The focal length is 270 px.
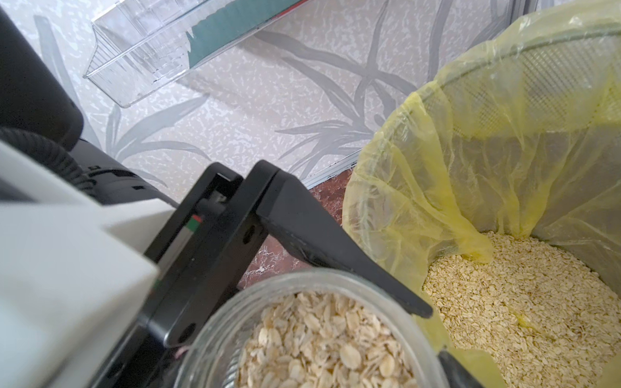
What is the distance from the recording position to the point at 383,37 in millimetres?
511

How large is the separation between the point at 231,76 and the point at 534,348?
58.6 centimetres

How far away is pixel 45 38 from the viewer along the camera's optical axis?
15.88 inches

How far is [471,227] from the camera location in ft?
1.14

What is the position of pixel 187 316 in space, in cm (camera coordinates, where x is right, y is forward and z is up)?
(-4.3, 9.1, -4.0)

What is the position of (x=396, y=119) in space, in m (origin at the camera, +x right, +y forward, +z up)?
(0.072, 0.225, 0.057)

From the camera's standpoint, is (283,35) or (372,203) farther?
(283,35)

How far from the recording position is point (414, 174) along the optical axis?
0.808 feet

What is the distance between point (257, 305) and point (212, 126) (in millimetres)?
528

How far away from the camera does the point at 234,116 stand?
552mm

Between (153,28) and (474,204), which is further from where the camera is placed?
(153,28)

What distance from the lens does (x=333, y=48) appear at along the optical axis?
0.51 m

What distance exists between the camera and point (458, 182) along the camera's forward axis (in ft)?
0.98

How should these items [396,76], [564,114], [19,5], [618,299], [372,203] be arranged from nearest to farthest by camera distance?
1. [372,203]
2. [564,114]
3. [618,299]
4. [19,5]
5. [396,76]

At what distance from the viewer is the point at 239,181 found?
108 mm

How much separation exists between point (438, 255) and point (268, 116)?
0.41m

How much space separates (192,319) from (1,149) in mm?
68
